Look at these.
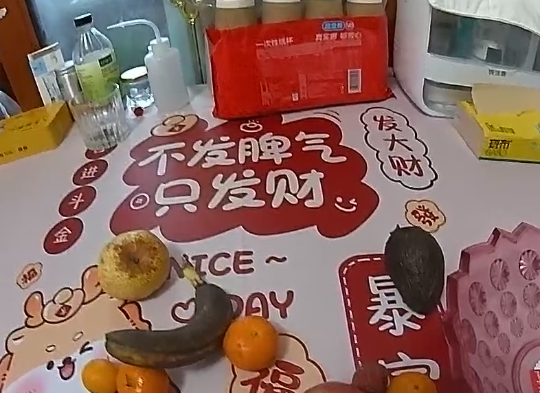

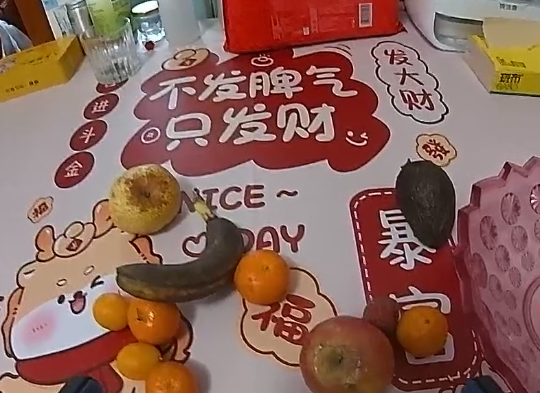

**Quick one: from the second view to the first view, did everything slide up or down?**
Down.

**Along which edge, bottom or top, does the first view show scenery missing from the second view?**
Top.

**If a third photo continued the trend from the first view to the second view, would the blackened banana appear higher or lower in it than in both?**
Higher.

